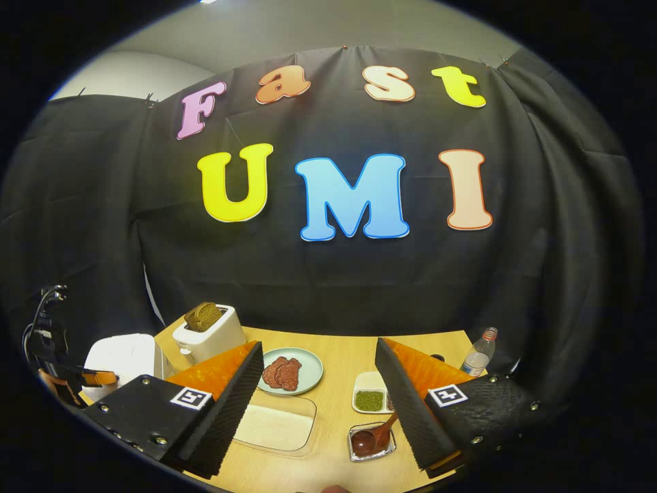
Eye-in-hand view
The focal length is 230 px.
[request] When you look at this picture and think about how far things are from the camera, which would you say is nearer, the small white dish at pixel <369, 399> or the pale plate at pixel <311, 367>?
[reply] The small white dish
[request] Is the spot at <197, 202> nearer to the camera than the wooden counter at pixel <337, 356>, or the other way round?
[reply] The wooden counter at pixel <337, 356>
[request] Range to the spot at <252, 189> in centimeters? No need to be exact.
[reply] 73 cm
